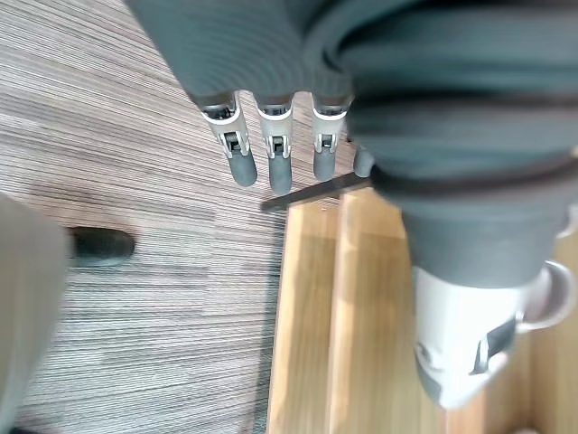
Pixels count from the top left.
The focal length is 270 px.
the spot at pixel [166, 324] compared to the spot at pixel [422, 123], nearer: spot at pixel [422, 123]
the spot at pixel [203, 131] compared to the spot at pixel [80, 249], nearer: spot at pixel [80, 249]
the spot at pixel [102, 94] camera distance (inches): 19.0
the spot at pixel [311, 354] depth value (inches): 21.6
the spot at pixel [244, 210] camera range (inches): 24.3
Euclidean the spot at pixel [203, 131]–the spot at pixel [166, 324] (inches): 15.5
